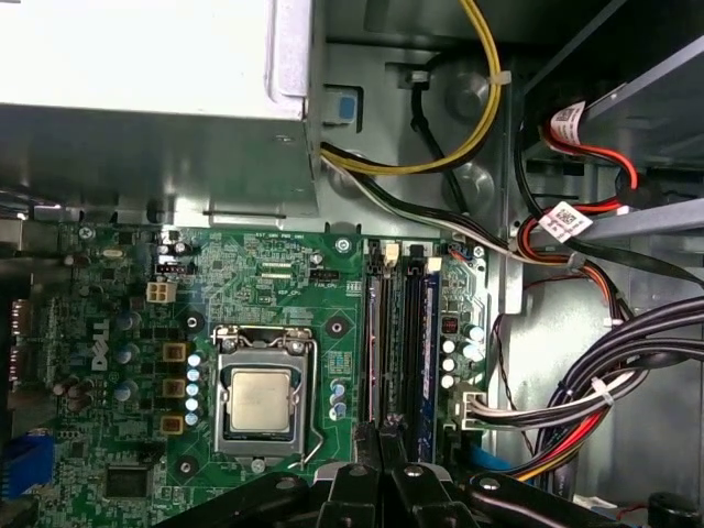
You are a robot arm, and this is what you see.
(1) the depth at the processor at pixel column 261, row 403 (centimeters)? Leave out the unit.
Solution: 22.2
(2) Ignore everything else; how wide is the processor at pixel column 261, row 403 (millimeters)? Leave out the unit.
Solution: 32
